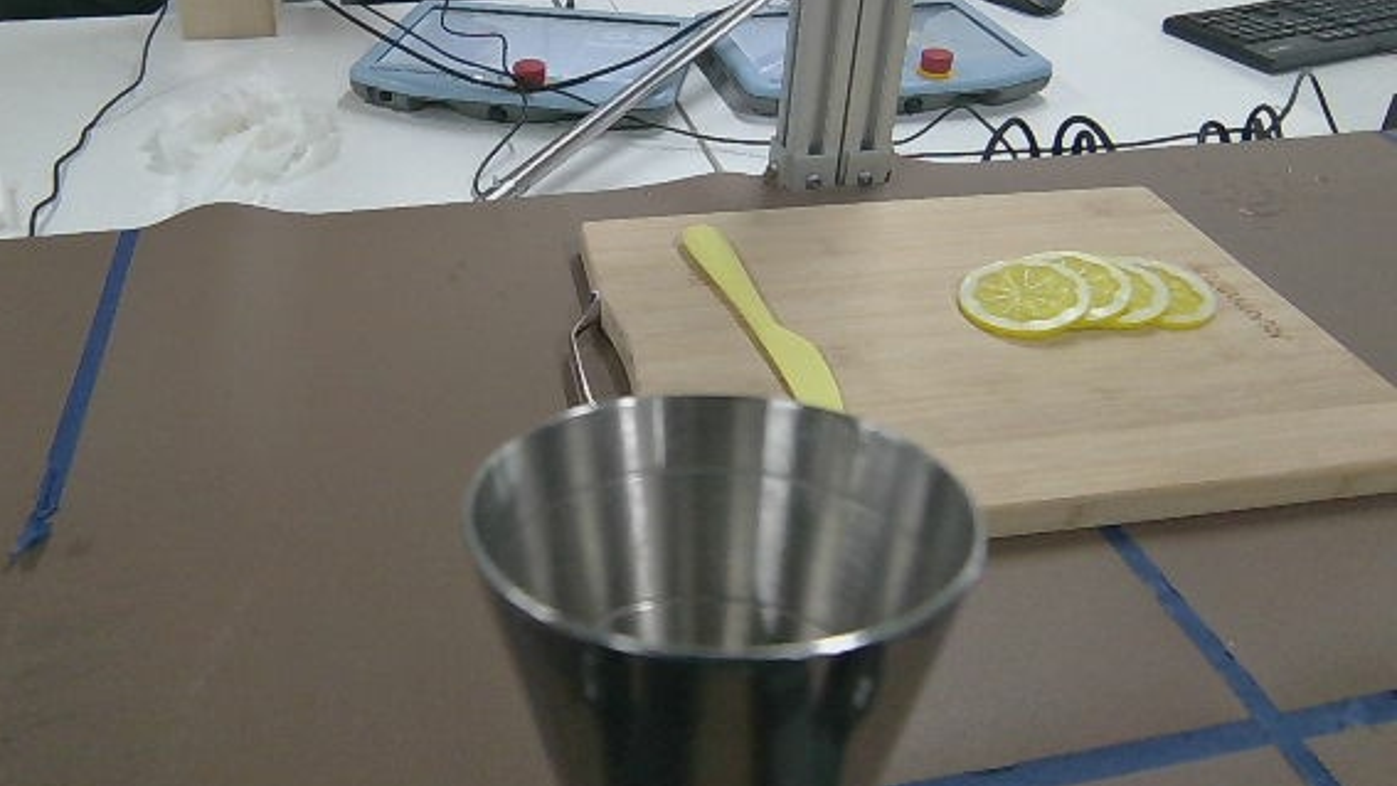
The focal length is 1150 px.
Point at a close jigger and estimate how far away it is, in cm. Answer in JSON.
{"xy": [725, 582], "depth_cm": 13.8}
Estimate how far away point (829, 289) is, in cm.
55.0
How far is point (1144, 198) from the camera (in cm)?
64.4
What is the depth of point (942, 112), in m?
1.03
